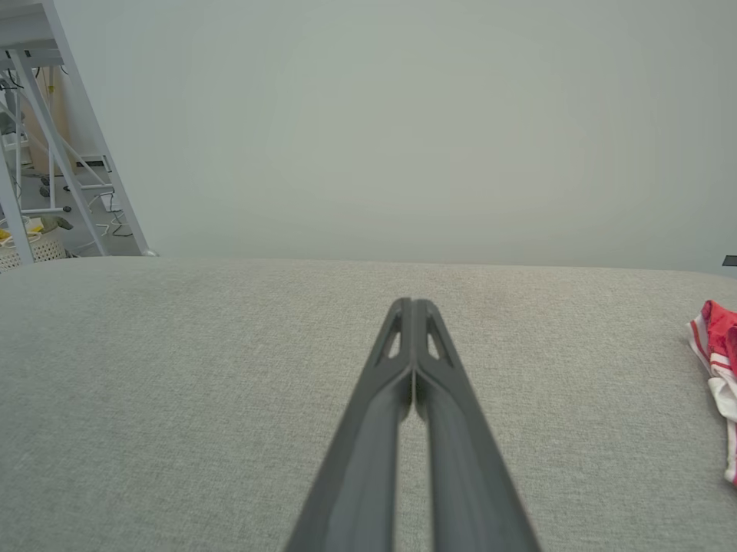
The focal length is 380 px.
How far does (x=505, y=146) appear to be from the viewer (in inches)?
22.68

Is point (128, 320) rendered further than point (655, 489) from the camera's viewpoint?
Yes

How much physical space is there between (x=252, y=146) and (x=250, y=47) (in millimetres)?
160

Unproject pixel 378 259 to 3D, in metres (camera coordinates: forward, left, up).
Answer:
(0.741, -0.019, 0.032)

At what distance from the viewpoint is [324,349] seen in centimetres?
33.2

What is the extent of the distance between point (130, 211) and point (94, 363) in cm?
62.0

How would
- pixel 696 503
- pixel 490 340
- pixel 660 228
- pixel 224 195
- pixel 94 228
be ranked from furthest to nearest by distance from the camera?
pixel 94 228
pixel 224 195
pixel 660 228
pixel 490 340
pixel 696 503

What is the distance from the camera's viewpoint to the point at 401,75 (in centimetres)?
56.7

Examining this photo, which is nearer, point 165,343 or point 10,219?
point 165,343

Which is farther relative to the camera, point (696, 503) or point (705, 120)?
point (705, 120)

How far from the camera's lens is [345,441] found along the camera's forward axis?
64mm

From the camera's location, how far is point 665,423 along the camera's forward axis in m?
0.237

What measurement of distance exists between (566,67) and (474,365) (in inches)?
18.21

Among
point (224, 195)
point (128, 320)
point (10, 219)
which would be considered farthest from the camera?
point (10, 219)

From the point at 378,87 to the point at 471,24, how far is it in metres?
0.159

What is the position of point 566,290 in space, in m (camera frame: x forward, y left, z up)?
(0.395, -0.215, -0.016)

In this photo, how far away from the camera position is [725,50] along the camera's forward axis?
1.440 ft

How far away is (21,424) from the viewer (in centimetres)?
29.6

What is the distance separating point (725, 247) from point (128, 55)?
1072mm

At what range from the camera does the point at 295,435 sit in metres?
0.260

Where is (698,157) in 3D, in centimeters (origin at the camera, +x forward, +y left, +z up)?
(51.0, -48.9, 17.7)

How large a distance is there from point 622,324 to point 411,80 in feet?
1.477

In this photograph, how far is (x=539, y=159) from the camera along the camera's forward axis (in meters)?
0.572
